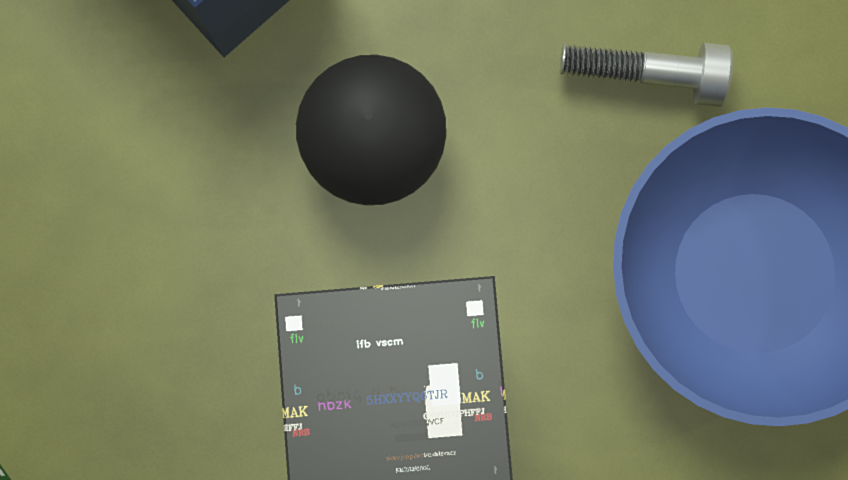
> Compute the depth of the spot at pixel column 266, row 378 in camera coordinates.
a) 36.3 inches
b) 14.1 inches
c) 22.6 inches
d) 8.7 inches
c
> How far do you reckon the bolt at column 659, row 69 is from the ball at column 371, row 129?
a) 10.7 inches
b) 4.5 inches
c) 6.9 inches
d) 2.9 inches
b
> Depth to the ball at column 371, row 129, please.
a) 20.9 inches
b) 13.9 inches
a
